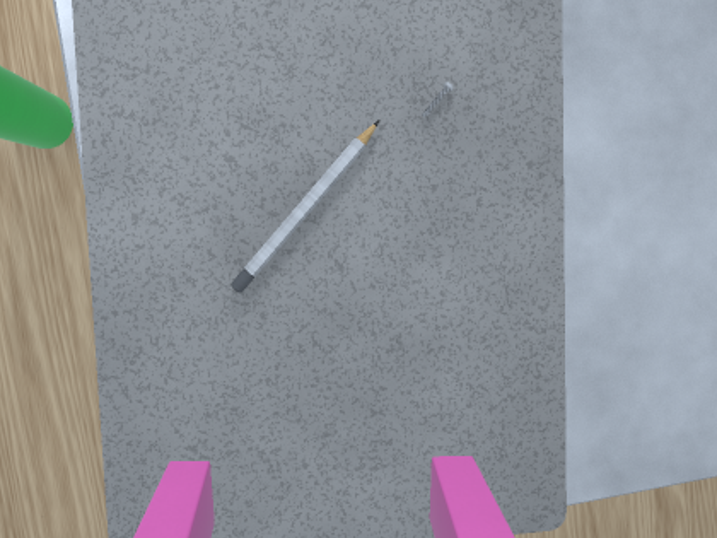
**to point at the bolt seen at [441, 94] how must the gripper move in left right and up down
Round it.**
0.07 metres right, 0.08 metres up.

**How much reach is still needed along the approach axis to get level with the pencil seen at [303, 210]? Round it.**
About 0.21 metres.

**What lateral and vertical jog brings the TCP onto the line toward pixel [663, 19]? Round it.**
0.20 metres right, 0.12 metres up.

